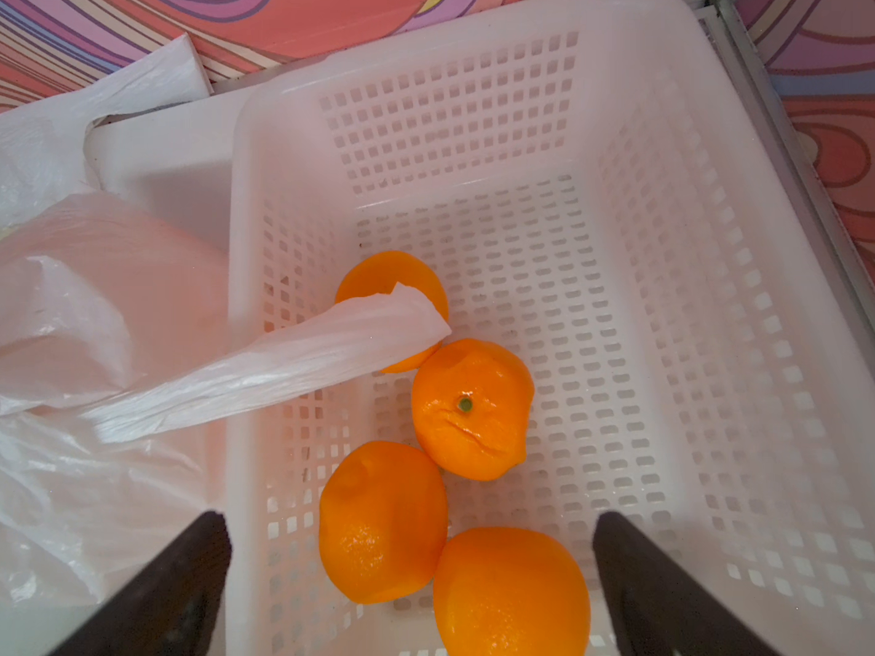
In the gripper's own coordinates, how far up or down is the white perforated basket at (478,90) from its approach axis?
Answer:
8.2 cm up.
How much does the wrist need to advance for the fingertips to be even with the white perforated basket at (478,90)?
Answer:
Approx. 24.0 cm.
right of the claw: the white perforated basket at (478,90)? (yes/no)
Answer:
Yes
